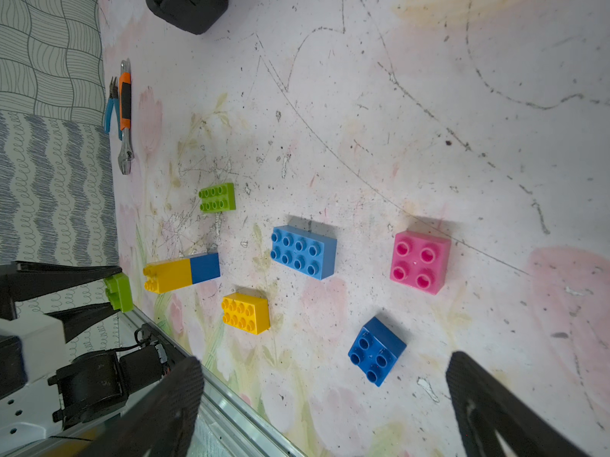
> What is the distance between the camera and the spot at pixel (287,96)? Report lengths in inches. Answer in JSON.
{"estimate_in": 9.9}
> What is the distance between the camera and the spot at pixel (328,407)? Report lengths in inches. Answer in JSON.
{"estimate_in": 10.0}
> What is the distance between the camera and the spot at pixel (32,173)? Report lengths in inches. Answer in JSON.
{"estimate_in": 23.0}
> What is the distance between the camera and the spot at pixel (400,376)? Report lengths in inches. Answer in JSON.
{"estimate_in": 7.9}
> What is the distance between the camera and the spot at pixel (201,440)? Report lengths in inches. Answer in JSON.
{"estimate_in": 17.5}
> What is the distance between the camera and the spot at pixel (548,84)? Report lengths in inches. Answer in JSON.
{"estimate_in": 5.0}
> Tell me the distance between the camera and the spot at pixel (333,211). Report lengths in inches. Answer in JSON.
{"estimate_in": 9.0}
